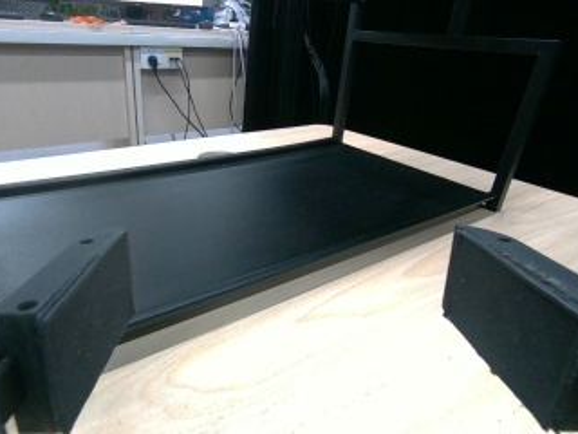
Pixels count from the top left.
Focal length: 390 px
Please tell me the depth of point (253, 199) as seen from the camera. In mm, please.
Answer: Estimated at 298 millimetres.
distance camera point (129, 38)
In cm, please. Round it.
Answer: The depth is 126 centimetres.
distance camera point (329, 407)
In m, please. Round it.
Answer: Estimated at 0.15 metres.
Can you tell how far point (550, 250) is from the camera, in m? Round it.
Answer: Around 0.29 metres.
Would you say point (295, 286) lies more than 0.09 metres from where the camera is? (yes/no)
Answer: Yes.
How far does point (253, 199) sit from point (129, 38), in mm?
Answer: About 1237 millimetres apart.
